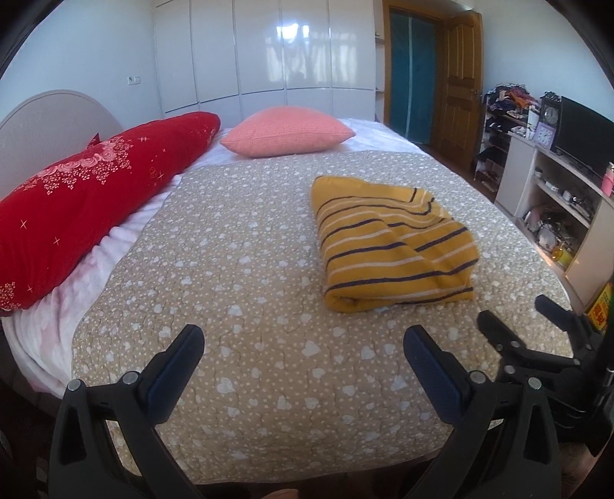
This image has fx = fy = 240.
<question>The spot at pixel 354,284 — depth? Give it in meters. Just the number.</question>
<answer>0.241</answer>
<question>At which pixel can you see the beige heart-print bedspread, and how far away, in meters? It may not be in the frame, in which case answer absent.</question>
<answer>246,276, 0.320 metres</answer>
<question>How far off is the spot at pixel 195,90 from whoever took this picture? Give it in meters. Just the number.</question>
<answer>1.716</answer>
